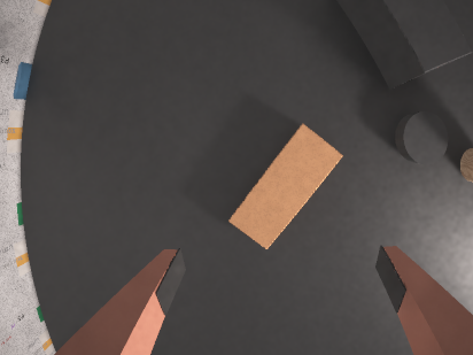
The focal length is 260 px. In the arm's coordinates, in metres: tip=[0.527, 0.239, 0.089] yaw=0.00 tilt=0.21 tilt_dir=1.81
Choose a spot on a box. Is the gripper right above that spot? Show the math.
Box: at (285, 186)
Where the gripper would land: (286, 200)
Error right in the picture ≈ -0.001 m
Error up in the picture ≈ 0.012 m
Picture right, in the arm's axes = (cos(yaw), sin(yaw)) = (cos(0.00), sin(0.00)) = (1.000, 0.000)
Picture up, in the arm's axes = (-sin(yaw), cos(yaw)) = (0.000, 1.000)
Move = error right · picture right + error up · picture up = -0.001 · (1.000, 0.000) + 0.012 · (0.000, 1.000) = (-0.001, 0.012) m
Target = tip + move = (0.527, 0.239) + (-0.001, 0.012) = (0.526, 0.251) m
Length of the move = √((-0.001)² + 0.012²) = 0.012 m
Lined up (within 0.02 m)? 0.012 < 0.02, so yes
